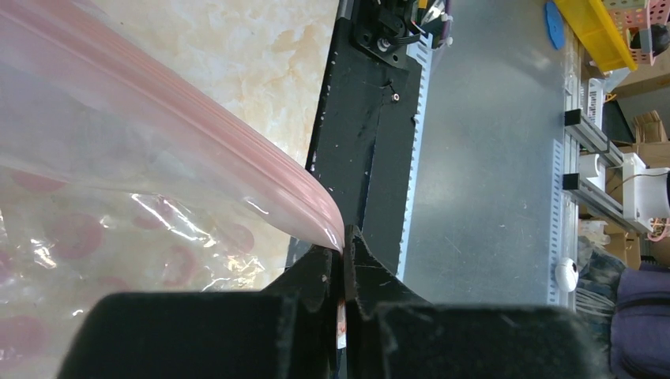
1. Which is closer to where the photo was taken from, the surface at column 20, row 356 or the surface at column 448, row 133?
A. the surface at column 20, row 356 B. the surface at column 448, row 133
A.
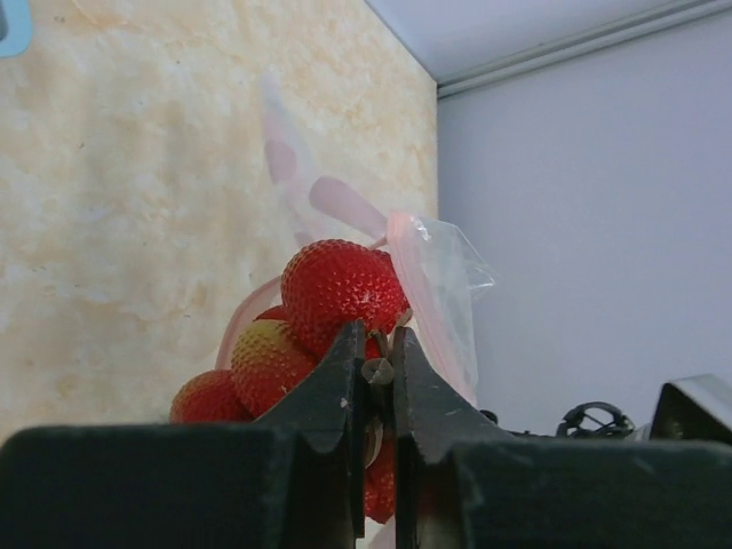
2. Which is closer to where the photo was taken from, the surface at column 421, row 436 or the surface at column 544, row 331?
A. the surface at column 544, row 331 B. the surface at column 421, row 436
B.
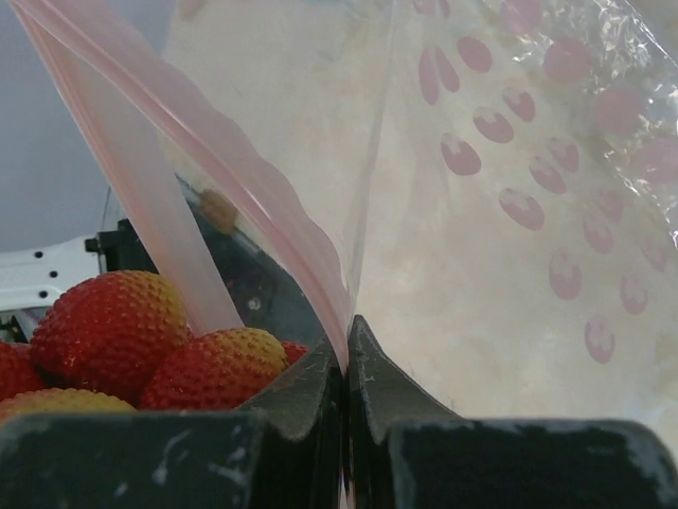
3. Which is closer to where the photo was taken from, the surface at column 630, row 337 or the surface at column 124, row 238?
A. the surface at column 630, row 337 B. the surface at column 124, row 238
A.
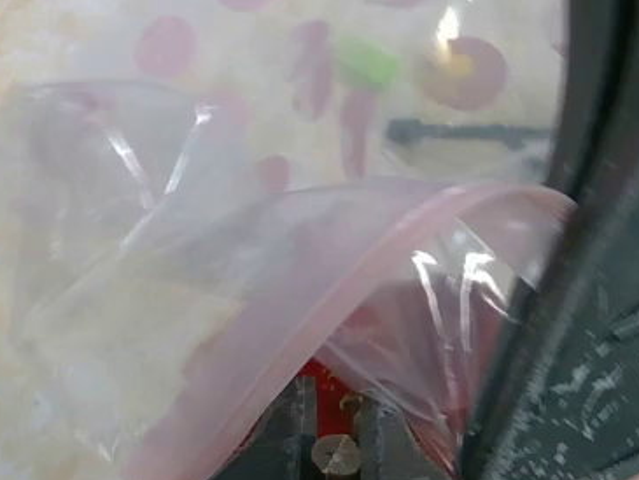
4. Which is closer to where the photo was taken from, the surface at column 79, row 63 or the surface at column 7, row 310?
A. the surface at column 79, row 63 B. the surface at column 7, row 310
B.
